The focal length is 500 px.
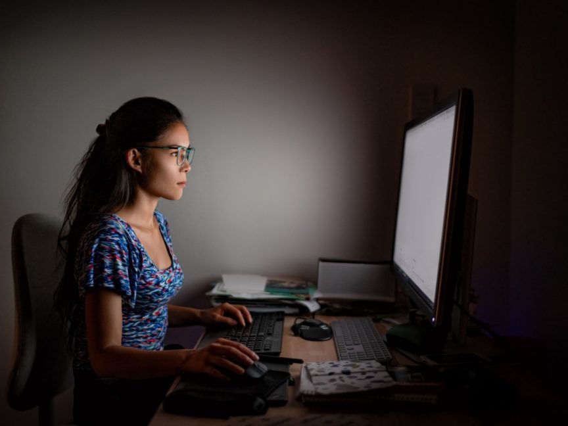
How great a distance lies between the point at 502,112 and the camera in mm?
1818

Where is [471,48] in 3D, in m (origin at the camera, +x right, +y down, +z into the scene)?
(0.67, -0.59, 1.82)

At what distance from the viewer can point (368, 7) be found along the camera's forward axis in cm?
184

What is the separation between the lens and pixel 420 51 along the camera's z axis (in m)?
1.84

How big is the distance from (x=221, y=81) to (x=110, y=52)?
1.45ft

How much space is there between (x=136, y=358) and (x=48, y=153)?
1.21 metres

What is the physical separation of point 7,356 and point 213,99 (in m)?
1.31

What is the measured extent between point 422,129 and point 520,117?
653 mm

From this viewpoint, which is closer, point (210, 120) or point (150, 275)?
point (150, 275)

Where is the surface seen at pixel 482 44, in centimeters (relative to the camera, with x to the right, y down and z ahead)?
(71, -60, 181)

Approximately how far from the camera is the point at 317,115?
6.22 feet

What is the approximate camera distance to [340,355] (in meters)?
1.16

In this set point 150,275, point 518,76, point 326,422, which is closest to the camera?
point 326,422

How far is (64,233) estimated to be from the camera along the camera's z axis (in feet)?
4.62

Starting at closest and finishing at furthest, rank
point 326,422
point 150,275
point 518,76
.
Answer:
point 326,422 < point 150,275 < point 518,76

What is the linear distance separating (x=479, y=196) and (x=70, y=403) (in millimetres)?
1788

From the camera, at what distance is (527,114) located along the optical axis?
1722mm

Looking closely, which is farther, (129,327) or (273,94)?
(273,94)

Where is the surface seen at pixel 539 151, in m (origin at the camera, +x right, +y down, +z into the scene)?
(0.82, -0.20, 1.64)

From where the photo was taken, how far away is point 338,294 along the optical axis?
1.70m

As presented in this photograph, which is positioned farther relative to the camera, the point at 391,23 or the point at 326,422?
the point at 391,23

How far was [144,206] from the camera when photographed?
4.39ft

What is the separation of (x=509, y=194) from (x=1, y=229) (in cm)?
193
